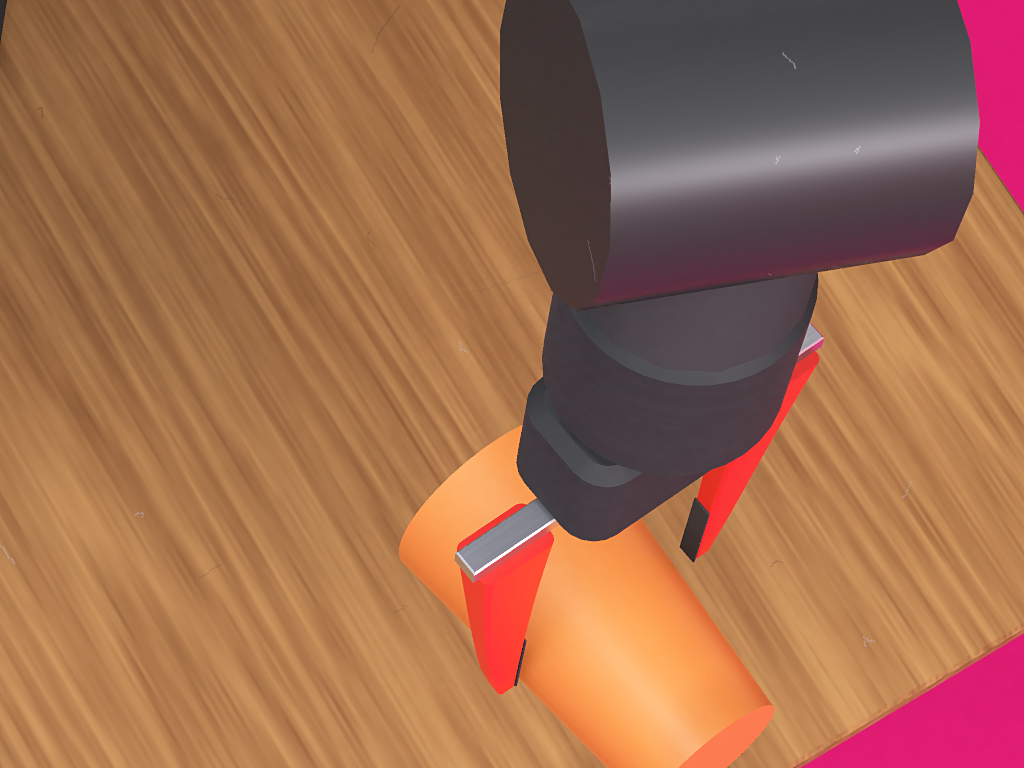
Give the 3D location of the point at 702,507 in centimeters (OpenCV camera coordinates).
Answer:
(5.8, 3.8, 93.1)

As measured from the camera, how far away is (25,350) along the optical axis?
43.06 inches

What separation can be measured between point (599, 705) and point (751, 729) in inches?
1.99

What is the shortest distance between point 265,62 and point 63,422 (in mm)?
164

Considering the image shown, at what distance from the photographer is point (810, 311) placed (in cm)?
75.9

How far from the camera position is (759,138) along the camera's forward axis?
66.0cm

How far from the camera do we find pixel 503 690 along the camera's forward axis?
93.0 cm

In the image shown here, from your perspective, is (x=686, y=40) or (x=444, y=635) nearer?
(x=686, y=40)

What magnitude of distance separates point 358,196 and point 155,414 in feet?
0.383

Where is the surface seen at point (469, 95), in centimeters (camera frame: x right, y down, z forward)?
(-1.6, -11.0, 116.5)

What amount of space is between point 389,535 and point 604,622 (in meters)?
0.188

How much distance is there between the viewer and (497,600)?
845mm

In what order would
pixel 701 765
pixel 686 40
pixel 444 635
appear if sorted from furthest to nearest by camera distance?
pixel 444 635, pixel 701 765, pixel 686 40

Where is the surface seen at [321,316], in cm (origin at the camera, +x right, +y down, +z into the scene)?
(-7.0, -2.5, 112.1)

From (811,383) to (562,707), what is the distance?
0.841 ft

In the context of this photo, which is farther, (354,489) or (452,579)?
(354,489)

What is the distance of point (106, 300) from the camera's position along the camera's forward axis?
43.57 inches

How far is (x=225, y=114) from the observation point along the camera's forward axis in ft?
3.746

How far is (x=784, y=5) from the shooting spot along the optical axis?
2.184ft

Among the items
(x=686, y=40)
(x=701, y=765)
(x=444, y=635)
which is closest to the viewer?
(x=686, y=40)

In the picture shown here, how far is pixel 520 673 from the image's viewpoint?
3.098ft

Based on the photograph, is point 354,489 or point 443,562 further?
point 354,489
